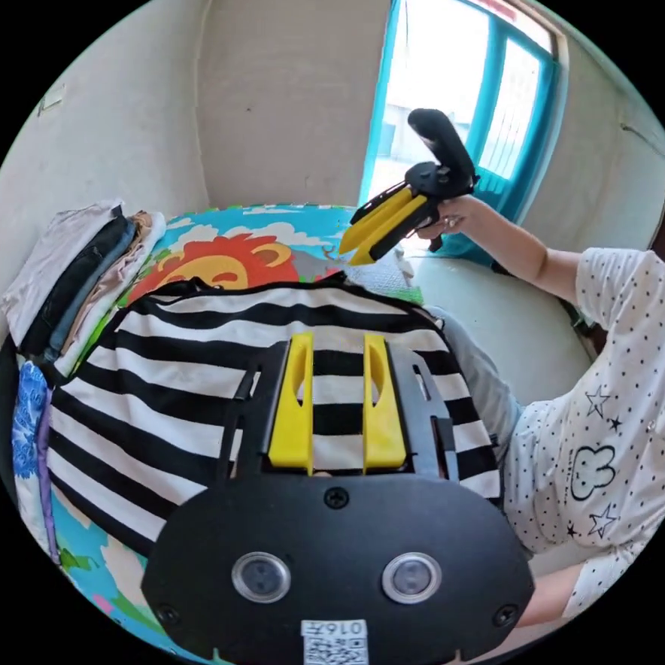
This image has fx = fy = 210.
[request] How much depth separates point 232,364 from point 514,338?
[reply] About 112.5cm.
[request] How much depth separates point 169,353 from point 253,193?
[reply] About 116.0cm.
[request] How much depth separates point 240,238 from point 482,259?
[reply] About 149.8cm.
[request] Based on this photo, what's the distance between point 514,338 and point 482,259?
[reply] The distance is about 108.9cm.
